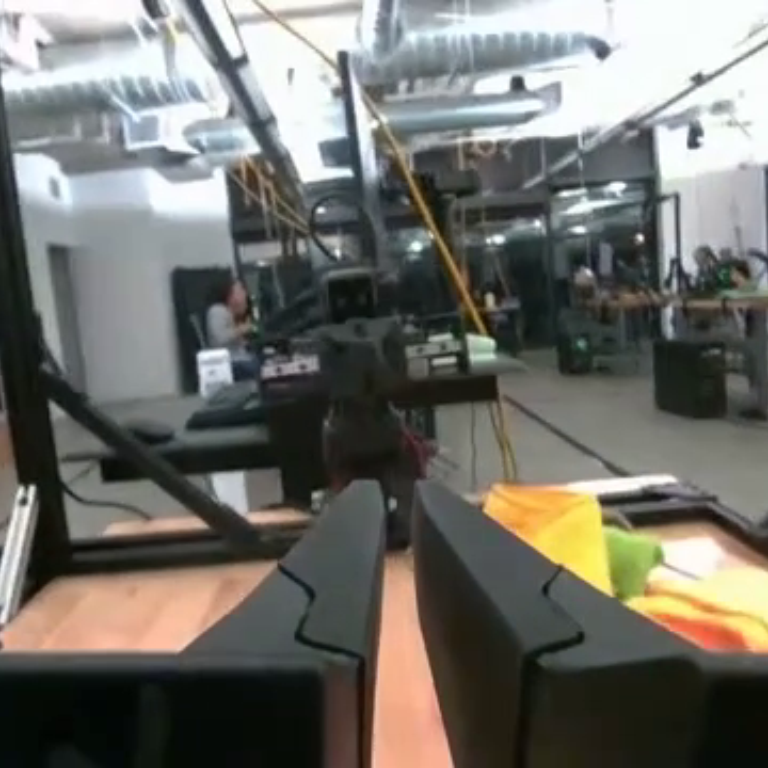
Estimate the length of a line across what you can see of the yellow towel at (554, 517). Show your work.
Actual size: about 7.1 cm
Edges: (498, 484), (606, 548)
Size in the image = sqrt((606 - 498)^2 + (548 - 484)^2) = 126 px
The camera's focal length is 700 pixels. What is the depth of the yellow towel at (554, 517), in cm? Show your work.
Distance from the camera = focal length * actual size / size in the image = 700 * 7.1 / 126 = 39.4 cm
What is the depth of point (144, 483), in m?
1.170
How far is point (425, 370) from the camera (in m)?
0.609
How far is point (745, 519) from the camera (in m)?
0.697
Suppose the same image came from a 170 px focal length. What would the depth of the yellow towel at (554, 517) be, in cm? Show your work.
Distance from the camera = focal length * actual size / size in the image = 170 * 7.1 / 126 = 9.6 cm
